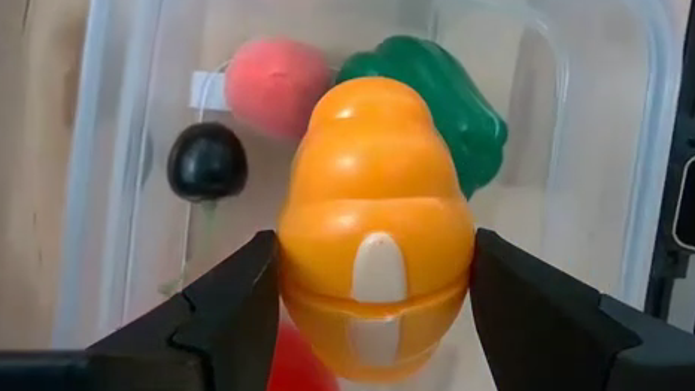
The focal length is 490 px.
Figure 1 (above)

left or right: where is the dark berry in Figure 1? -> Left.
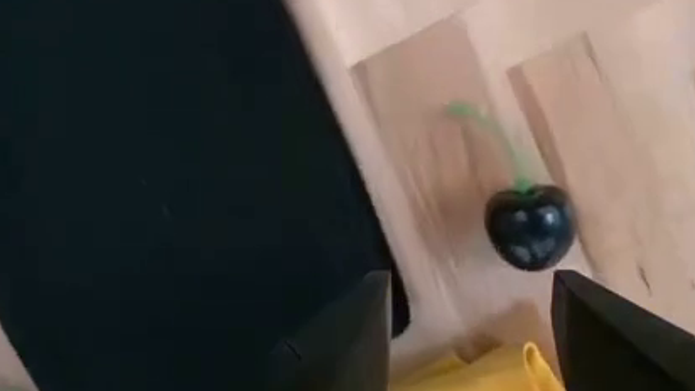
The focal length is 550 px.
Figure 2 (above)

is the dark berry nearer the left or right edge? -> Right.
